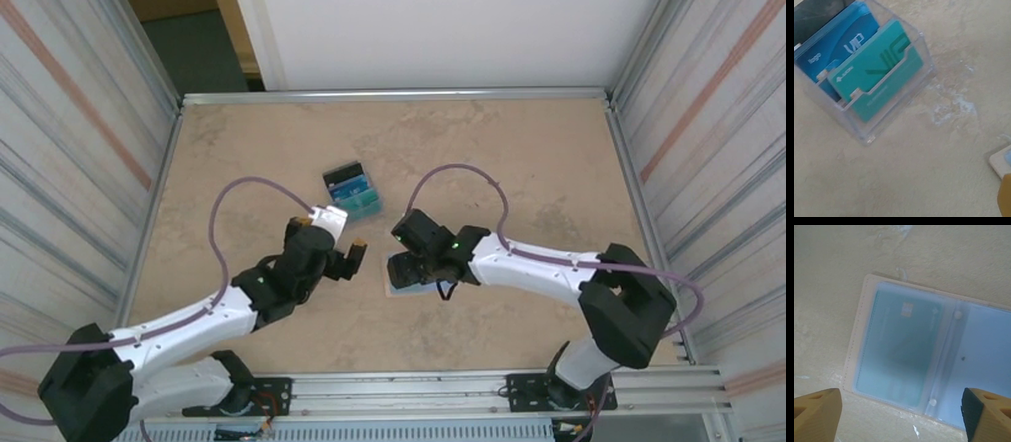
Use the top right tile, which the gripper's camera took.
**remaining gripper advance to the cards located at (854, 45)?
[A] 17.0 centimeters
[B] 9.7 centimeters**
[A] 17.0 centimeters

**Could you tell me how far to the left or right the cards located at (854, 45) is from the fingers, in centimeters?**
1.1 centimeters left

